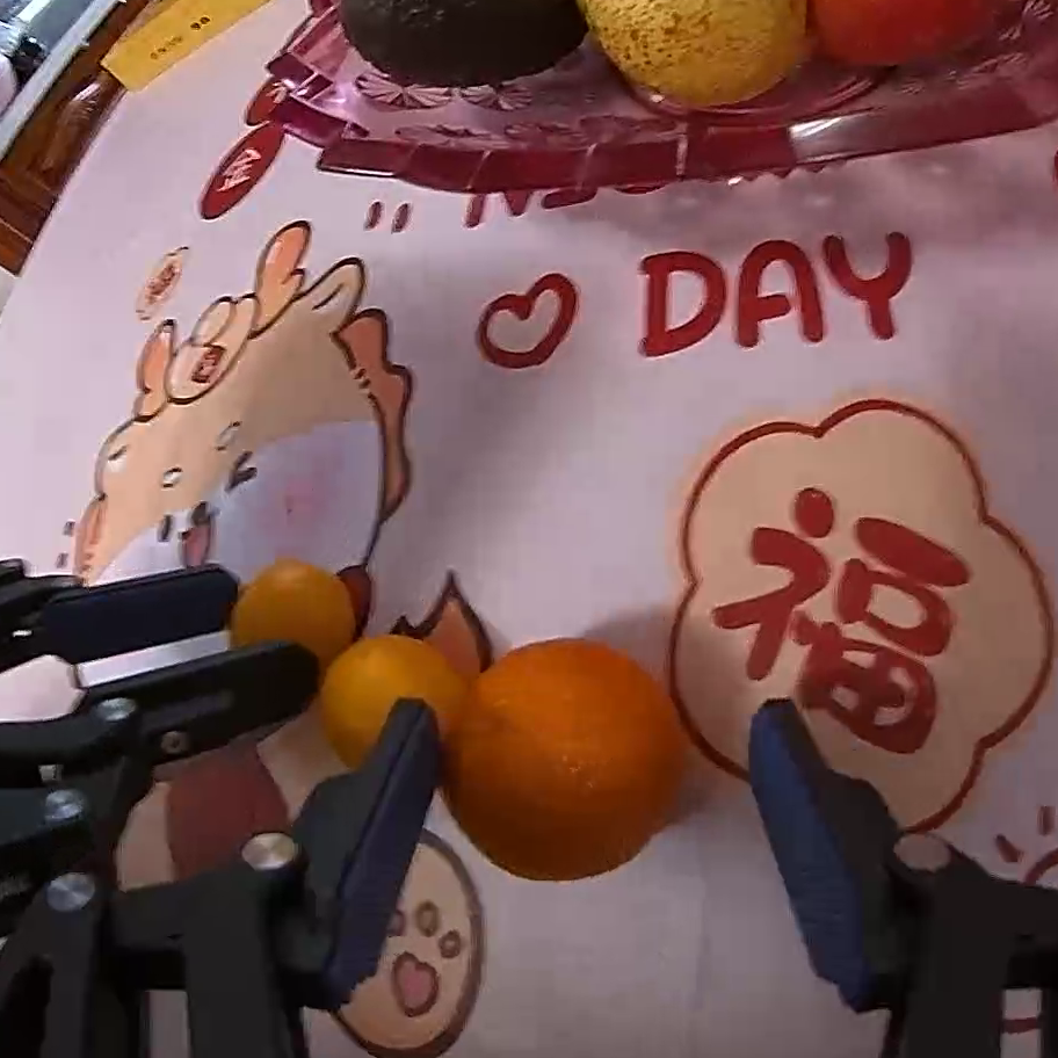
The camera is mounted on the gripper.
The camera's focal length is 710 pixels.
- farther of the red apple and the small fruit near <567, 747>: red apple
- the small fruit near <567, 747> real width (m): 0.039
- the red apple near <877, 15> distance from the small fruit near <567, 747> (m): 0.184
